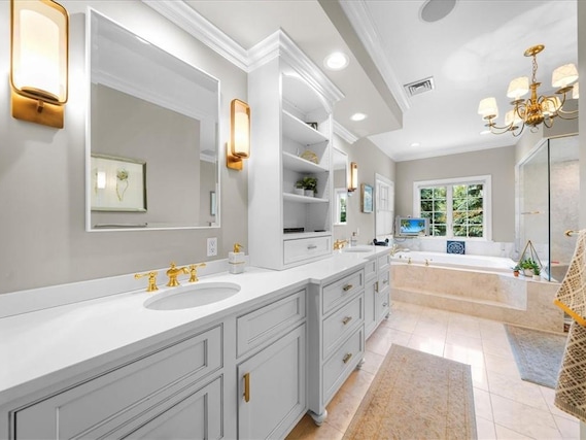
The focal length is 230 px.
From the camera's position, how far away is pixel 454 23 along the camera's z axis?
1.71m

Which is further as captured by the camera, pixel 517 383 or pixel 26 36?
pixel 517 383

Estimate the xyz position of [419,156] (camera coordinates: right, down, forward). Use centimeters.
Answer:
(278, -139, 502)

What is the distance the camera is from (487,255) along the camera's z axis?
14.2 ft

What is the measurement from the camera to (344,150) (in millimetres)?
3111

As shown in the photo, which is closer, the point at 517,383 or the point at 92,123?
the point at 92,123

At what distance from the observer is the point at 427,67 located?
2.21 metres

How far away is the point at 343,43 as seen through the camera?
157cm

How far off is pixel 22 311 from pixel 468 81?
3701mm

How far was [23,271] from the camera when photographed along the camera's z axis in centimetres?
89

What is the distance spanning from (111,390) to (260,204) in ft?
3.95

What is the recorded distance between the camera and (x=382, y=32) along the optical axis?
1836 millimetres

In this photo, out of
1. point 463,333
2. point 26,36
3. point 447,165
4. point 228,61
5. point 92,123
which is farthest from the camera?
point 447,165

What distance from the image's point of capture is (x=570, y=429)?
1.30m

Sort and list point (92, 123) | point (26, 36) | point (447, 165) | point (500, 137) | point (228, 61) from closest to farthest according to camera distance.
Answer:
point (26, 36)
point (92, 123)
point (228, 61)
point (500, 137)
point (447, 165)

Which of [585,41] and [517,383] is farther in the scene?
[517,383]

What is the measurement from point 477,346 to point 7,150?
337 centimetres

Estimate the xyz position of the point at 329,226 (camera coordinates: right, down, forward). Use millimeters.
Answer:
(334, 57, 2109)

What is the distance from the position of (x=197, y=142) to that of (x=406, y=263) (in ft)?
10.9

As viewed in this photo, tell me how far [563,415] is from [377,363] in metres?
1.10

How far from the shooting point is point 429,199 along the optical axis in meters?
5.07

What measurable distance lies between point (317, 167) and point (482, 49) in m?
1.75

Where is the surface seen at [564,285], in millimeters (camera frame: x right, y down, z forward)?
(1025, 248, 850)
